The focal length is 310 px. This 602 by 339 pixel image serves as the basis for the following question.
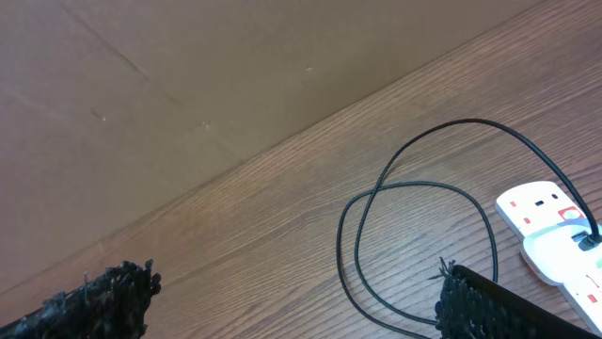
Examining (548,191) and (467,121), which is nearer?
(548,191)

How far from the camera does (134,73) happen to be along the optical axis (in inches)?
15.87

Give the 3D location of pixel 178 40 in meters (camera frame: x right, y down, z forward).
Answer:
(-0.152, -0.161, 0.384)

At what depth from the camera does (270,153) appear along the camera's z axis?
0.576m

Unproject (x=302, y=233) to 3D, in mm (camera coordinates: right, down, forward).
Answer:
(6, 101, 475)

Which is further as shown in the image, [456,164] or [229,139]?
[229,139]

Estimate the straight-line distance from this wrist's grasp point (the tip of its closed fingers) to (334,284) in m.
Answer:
0.353

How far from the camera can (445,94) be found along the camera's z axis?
0.474 meters

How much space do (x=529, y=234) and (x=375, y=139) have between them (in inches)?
9.36

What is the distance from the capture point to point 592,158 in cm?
35.7

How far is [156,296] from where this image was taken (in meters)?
0.543

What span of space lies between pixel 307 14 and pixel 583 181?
0.389 metres

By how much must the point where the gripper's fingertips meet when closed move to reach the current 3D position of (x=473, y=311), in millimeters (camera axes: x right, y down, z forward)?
(46, 3, -15)

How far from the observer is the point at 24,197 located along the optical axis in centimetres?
52.2

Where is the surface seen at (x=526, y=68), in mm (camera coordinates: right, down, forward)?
(329, -144, 437)

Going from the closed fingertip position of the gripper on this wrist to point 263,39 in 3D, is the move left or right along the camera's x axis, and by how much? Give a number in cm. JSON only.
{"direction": "left", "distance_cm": 4.6}

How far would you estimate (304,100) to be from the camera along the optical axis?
509mm

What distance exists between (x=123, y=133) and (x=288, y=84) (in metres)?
0.267

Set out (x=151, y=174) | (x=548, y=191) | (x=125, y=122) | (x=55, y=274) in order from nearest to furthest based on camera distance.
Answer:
(x=548, y=191) → (x=125, y=122) → (x=151, y=174) → (x=55, y=274)

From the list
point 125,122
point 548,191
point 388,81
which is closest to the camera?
point 548,191

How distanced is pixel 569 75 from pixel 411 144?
0.220 meters

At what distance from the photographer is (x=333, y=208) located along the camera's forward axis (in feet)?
1.545

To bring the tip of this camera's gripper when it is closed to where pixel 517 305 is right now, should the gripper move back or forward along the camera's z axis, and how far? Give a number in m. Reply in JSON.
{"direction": "back", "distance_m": 0.028}

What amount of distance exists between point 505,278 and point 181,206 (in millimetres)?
547

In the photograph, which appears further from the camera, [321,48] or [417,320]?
[321,48]

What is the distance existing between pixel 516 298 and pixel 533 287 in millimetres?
344

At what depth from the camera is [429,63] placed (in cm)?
51.1
